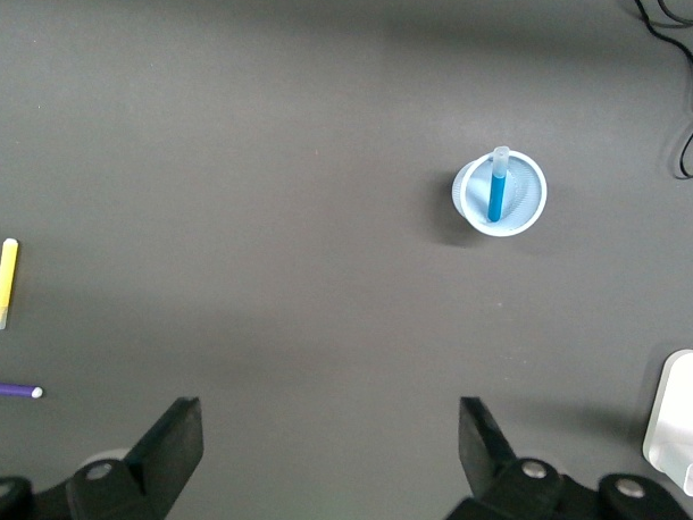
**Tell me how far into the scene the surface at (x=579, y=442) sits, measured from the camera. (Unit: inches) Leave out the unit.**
23.2

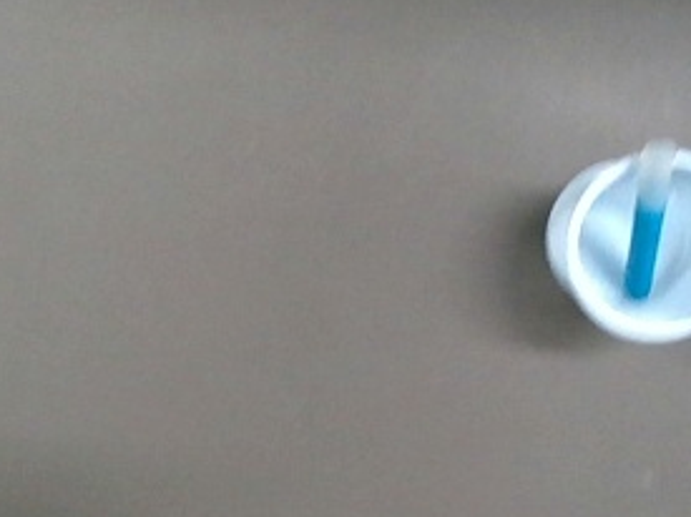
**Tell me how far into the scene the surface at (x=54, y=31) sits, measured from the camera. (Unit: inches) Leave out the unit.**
22.8

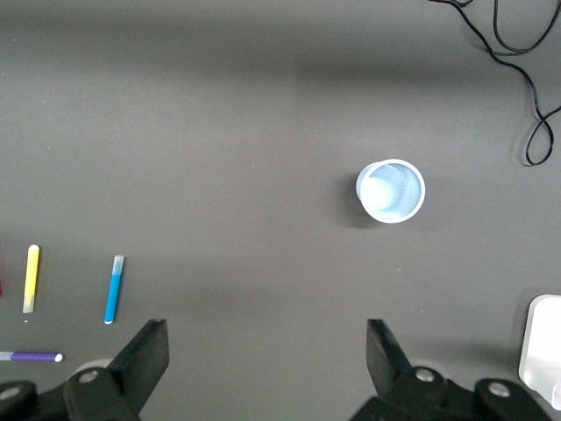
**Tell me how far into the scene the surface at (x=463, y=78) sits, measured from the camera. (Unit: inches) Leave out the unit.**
21.5

